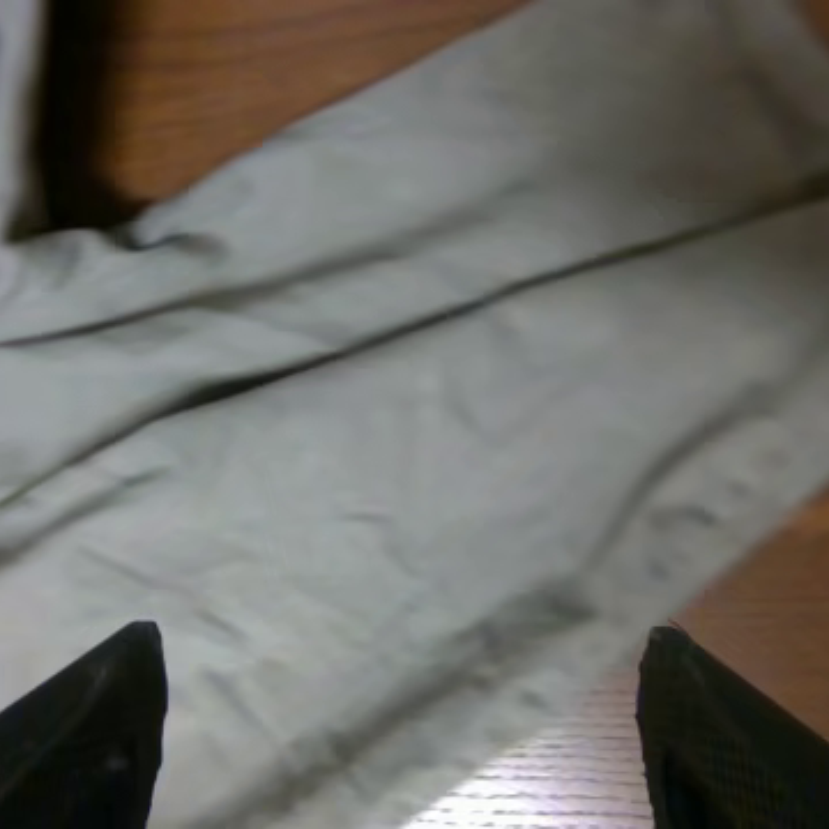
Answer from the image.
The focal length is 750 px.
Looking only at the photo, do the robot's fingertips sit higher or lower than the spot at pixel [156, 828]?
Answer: Higher.
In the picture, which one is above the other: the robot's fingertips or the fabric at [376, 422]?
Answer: The fabric at [376, 422].
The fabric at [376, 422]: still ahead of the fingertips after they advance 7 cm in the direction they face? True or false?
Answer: True.
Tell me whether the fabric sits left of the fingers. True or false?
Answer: True.
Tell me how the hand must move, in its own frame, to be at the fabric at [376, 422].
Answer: Left 1.1 cm, then down 4.7 cm, then forward 17.8 cm.
